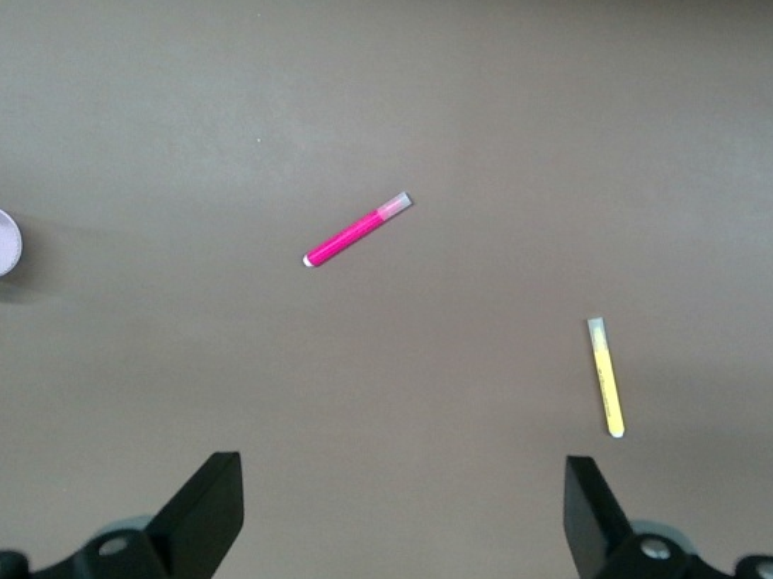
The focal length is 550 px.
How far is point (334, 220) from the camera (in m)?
0.60
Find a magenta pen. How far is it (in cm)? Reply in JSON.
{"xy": [357, 230], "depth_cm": 59.9}
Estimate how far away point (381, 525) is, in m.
0.62
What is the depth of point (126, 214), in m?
0.61
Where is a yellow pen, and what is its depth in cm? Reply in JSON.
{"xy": [605, 377], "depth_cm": 59.7}
